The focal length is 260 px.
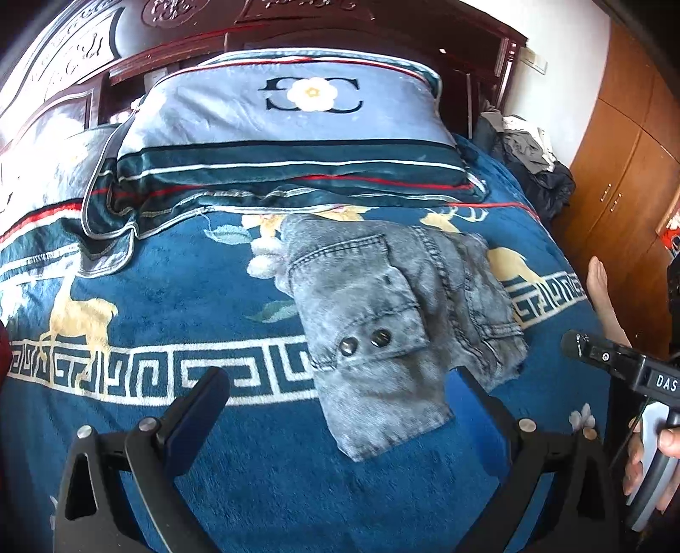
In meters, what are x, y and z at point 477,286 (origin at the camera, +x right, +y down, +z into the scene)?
(0.139, -0.006, 0.230)

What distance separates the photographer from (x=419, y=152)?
0.374 m

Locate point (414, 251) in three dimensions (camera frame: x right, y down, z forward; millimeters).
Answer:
(73, -38, 234)

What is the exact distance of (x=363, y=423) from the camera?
0.150m

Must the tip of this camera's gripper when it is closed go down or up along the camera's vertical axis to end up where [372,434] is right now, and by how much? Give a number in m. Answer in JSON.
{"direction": "down", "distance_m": 0.053}

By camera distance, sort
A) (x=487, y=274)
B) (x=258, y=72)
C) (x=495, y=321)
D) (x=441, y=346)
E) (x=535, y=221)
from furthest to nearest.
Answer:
1. (x=535, y=221)
2. (x=258, y=72)
3. (x=487, y=274)
4. (x=495, y=321)
5. (x=441, y=346)

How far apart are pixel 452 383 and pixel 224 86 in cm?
52.1

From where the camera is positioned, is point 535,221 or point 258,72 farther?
point 535,221

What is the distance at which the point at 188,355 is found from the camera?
0.209m

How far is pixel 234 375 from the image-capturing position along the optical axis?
20.7 cm

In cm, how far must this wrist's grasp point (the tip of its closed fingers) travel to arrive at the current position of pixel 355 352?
4.7

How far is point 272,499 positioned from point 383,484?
8.5 centimetres

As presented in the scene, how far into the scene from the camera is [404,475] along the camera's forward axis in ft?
0.540

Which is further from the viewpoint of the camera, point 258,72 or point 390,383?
point 258,72

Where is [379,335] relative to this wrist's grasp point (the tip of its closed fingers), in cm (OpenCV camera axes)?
(3.0, -0.5, 4.8)

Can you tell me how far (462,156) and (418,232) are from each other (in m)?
0.392

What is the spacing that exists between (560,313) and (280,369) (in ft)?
1.279

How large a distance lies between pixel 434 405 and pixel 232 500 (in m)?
0.164

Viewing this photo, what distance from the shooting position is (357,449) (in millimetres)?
143

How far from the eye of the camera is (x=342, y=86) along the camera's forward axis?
0.362 meters

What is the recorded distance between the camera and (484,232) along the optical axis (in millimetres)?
358

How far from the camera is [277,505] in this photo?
5.57 inches

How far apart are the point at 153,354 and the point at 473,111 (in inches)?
34.21

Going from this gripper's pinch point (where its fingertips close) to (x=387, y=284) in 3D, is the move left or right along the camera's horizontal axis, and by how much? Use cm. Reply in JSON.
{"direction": "right", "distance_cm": 4.1}

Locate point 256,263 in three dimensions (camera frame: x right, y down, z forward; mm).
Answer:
(-90, -33, 289)

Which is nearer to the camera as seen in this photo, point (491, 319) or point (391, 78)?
point (491, 319)

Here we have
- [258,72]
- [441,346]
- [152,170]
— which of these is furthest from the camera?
[258,72]
